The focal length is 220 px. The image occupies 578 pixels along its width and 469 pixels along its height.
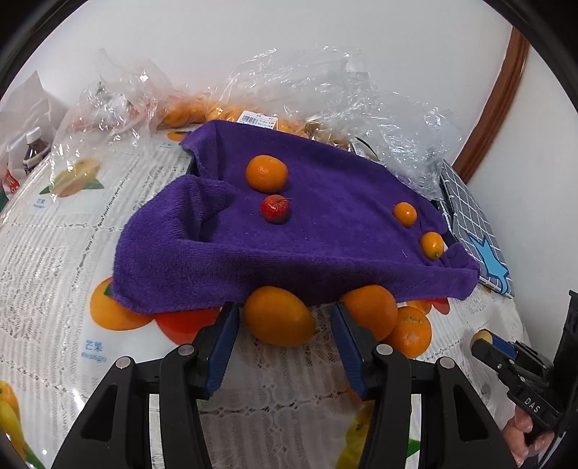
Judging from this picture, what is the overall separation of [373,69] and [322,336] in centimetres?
51.3

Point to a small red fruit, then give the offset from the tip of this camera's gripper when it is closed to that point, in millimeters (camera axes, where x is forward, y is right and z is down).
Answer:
[275, 208], offset (45, -8, -68)

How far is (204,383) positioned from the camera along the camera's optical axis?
6.3 centimetres

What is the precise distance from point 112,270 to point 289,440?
147 millimetres

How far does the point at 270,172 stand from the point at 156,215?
11.5 cm

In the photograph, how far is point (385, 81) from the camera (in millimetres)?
351

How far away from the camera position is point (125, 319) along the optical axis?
9.7 cm

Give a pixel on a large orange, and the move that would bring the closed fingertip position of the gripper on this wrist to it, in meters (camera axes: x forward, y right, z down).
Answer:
(278, 321), offset (-0.021, -0.003, 0.002)

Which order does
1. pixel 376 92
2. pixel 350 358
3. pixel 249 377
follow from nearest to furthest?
pixel 350 358 → pixel 249 377 → pixel 376 92

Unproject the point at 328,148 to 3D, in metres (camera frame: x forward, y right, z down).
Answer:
(0.280, 0.059, -0.142)

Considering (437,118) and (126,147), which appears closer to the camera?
(126,147)

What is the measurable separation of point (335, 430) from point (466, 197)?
543 mm

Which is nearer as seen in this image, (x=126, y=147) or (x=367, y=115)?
(x=126, y=147)

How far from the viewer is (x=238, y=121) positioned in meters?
0.291

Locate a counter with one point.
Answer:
[47, 260]

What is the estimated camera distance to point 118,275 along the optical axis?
10.2 cm

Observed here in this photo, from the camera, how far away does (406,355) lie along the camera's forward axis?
12.3 centimetres

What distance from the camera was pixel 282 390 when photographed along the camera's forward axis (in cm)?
10.5

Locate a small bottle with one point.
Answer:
[34, 146]

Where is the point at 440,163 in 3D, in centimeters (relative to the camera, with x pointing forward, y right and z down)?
(31.2, 28.5, -16.1)

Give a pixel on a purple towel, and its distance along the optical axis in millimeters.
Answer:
(325, 231), 202 millimeters

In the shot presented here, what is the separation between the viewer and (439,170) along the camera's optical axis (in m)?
0.323
